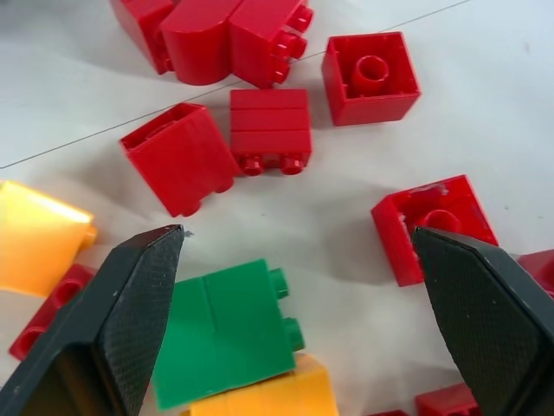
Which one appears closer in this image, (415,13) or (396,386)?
(396,386)

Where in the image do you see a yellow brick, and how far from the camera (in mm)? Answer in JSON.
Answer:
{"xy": [264, 400], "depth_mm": 98}

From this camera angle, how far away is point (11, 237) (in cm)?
11.4

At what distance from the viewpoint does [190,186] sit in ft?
0.420

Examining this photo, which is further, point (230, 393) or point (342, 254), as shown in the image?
point (342, 254)

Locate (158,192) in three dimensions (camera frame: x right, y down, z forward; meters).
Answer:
(-0.043, -0.006, 0.125)

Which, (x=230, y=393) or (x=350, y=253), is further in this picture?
(x=350, y=253)

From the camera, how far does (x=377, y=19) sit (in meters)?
0.169

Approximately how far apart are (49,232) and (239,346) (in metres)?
0.076

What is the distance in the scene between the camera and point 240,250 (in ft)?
0.445

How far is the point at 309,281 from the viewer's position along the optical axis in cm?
13.2

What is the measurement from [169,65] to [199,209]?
7.1 cm

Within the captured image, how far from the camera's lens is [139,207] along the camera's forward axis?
14.0 cm

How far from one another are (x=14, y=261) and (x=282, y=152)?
10.0 cm

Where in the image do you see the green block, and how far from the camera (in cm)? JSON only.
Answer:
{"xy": [227, 334], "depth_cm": 10.3}

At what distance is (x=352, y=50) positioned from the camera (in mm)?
143

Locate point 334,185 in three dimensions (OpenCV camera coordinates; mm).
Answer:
(24, -10, 144)

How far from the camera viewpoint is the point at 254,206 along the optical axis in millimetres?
140

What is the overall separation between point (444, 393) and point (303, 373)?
0.055 m
